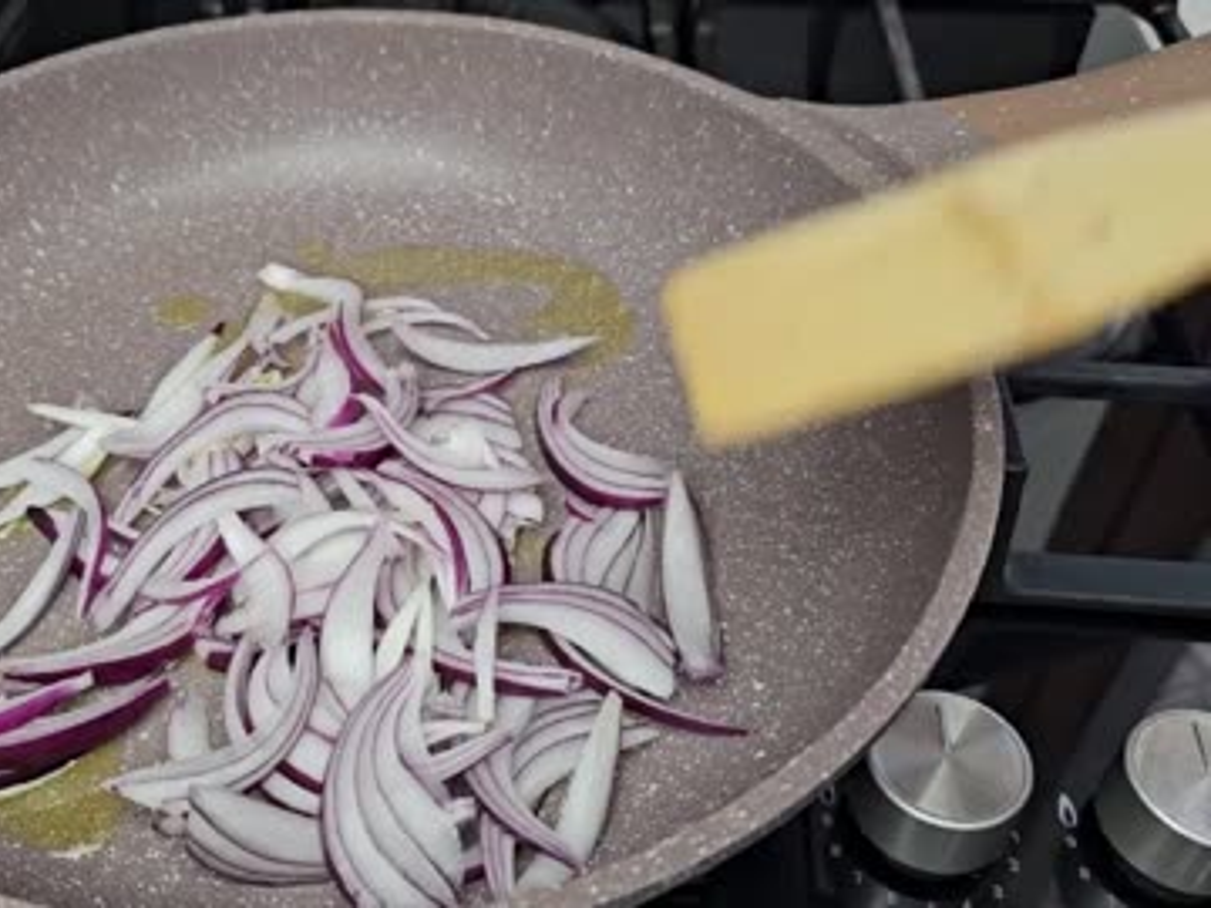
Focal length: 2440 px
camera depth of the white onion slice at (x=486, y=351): 0.608 meters
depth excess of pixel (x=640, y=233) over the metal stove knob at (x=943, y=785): 0.130 meters
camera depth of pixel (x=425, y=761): 0.512 meters
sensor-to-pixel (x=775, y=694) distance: 0.535 meters
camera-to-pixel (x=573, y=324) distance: 0.623 meters
